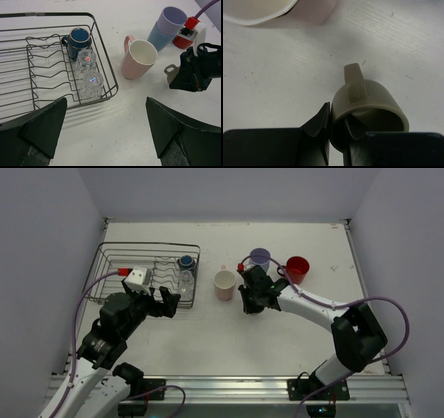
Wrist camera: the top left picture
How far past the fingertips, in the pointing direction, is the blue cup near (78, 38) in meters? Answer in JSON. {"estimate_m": 0.229}
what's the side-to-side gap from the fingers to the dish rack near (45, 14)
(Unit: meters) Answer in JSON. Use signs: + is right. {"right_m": -0.160}
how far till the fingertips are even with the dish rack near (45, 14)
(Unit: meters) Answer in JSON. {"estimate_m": 0.274}
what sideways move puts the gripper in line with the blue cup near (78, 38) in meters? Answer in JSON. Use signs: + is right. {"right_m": -0.075}
